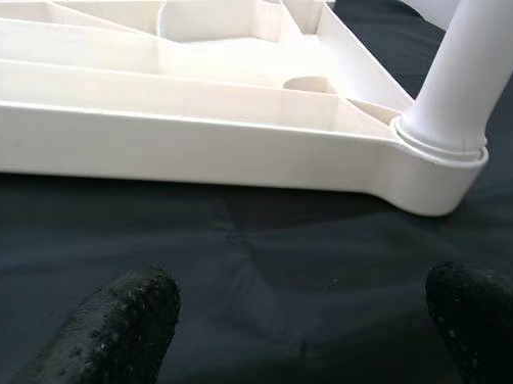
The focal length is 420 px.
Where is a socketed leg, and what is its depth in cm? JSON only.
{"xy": [467, 72], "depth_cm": 21.4}
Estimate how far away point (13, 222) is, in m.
0.196
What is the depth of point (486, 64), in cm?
21.0
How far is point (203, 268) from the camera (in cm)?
19.7
